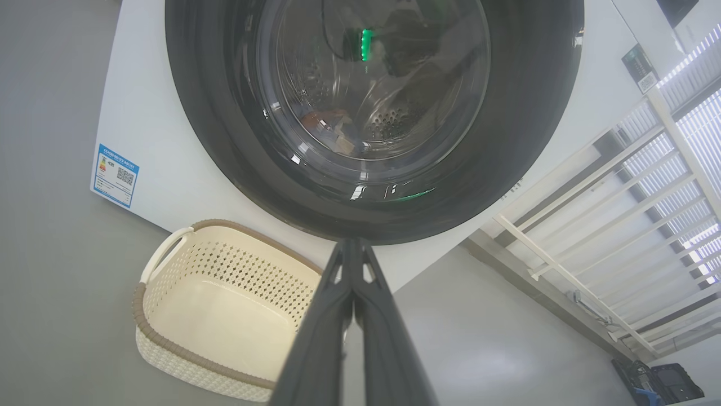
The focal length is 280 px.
- the camera and the point at <529, 38> more than 18cm apart? (yes/no)
- yes
- Between the point at <127, 219> and the point at <562, 239>, which is further from where the shot was taken?
- the point at <562, 239>
- I want to know how far the point at <279, 256> is from the camera.
- ~52.5cm
- What depth does the camera see the point at <94, 97> at?
- ~63.4cm
- When you look at this picture and think about how far things are from the camera, which would you say is nearer, the point at <535, 365> or the point at <417, 133>?
- the point at <417, 133>
